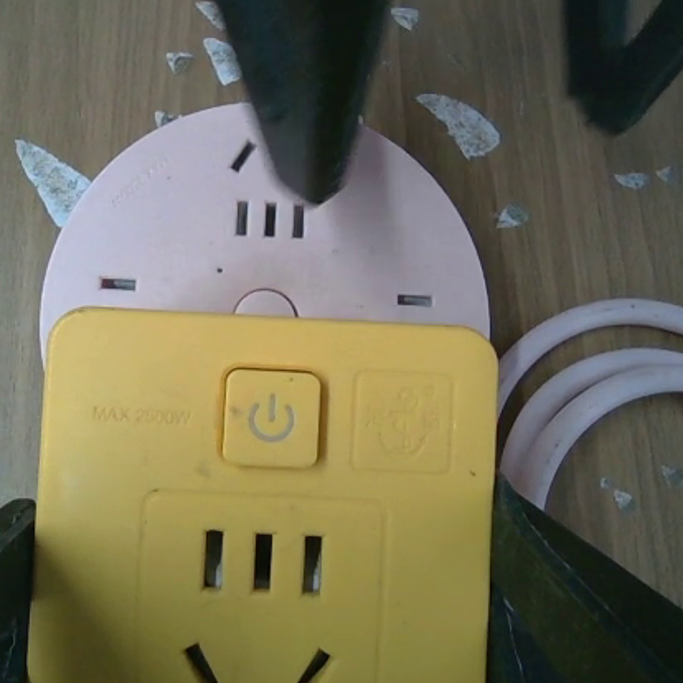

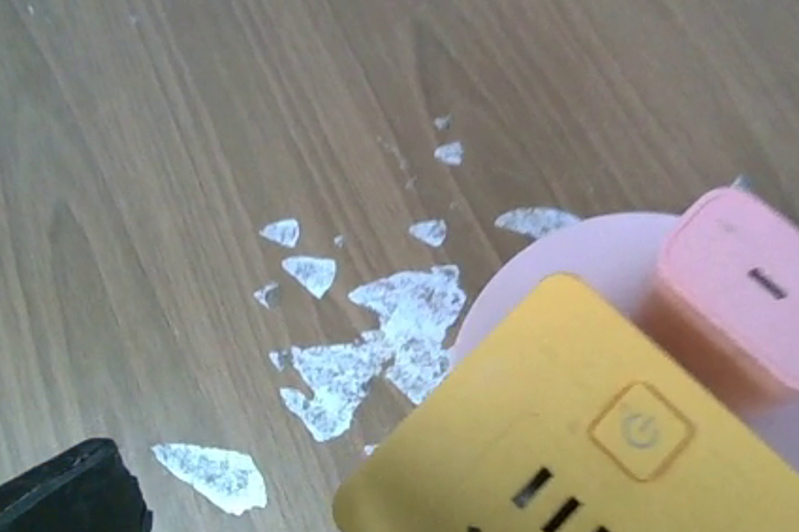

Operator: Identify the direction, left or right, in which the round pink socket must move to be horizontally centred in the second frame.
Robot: left
